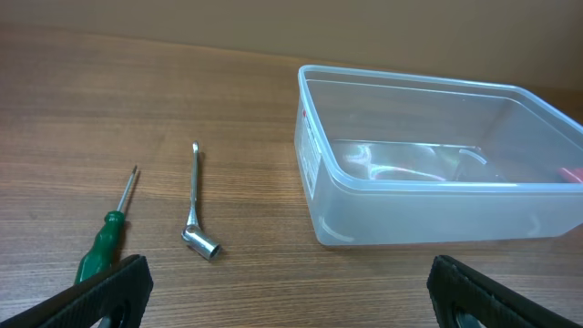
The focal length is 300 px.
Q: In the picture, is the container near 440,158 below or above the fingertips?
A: above
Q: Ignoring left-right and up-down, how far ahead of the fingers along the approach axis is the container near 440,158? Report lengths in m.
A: 0.304 m
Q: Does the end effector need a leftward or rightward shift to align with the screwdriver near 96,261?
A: left
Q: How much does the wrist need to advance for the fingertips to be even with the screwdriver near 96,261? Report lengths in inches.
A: 3.7 in
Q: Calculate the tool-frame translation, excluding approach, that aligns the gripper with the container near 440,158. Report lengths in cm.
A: right by 20.8 cm; down by 10.2 cm
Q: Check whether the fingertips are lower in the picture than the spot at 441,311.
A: no
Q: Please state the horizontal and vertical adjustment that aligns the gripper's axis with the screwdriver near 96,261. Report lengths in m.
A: left by 0.146 m; down by 0.089 m
